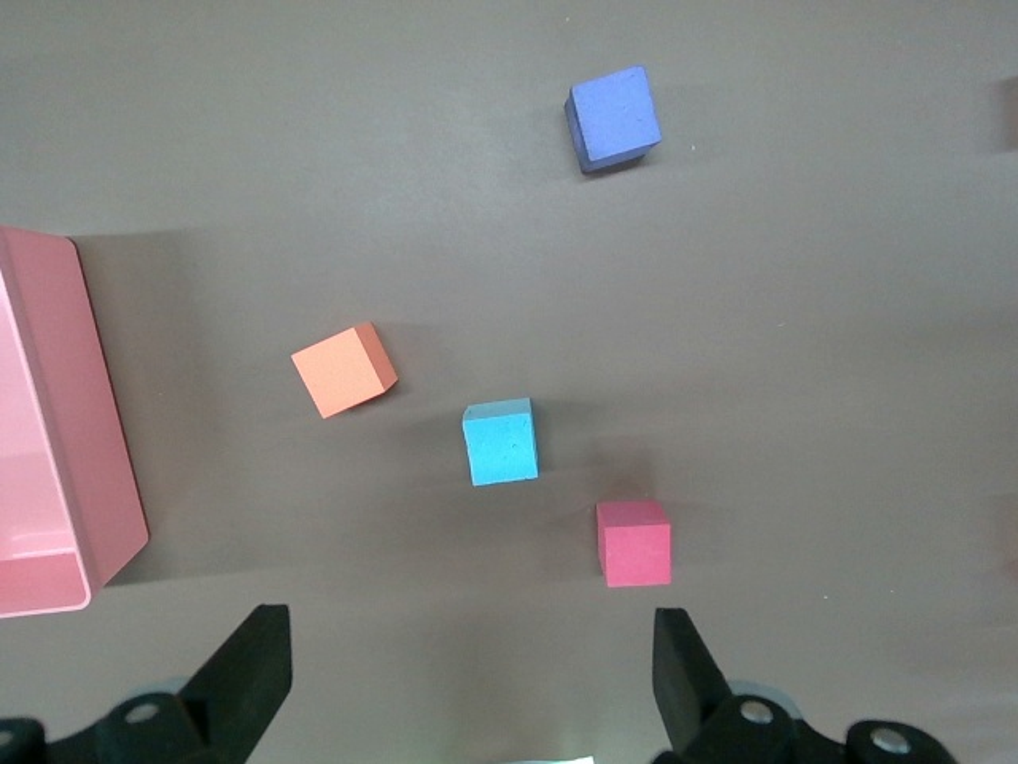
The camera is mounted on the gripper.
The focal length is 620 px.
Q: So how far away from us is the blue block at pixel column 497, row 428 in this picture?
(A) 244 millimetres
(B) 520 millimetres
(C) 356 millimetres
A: (B)
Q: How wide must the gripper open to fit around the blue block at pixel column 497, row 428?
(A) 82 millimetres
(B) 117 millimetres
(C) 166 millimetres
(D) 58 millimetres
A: (D)
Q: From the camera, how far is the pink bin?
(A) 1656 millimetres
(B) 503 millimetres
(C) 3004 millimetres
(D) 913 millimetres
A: (B)
